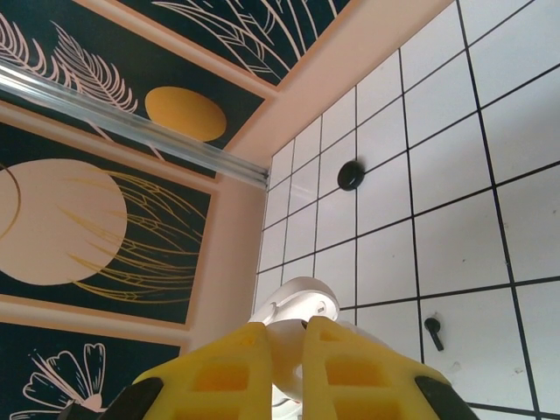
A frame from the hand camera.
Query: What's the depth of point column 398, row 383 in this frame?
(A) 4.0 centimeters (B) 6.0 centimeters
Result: (B) 6.0 centimeters
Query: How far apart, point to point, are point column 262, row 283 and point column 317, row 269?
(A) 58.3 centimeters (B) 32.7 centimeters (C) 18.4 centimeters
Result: (C) 18.4 centimeters
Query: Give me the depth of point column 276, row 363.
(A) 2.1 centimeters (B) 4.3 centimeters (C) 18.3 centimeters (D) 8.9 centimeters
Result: (D) 8.9 centimeters
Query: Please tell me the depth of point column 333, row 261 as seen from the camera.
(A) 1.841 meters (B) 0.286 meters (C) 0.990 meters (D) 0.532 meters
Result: (D) 0.532 meters
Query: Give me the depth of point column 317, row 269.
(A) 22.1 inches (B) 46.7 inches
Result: (A) 22.1 inches
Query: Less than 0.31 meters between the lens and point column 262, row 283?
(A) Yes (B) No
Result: (B) No
